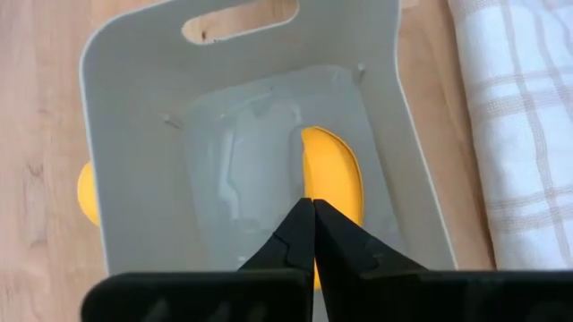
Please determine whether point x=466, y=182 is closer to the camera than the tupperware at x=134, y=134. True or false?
false

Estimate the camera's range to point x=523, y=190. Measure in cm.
I'd estimate 15.1 cm.

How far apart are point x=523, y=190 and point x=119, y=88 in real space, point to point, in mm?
Roughly 210 mm in a straight line.

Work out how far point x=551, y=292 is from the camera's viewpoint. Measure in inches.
Roughly 1.4 in from the viewpoint.

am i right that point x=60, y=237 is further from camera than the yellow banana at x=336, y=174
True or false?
true

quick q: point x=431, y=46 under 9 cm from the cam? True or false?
false

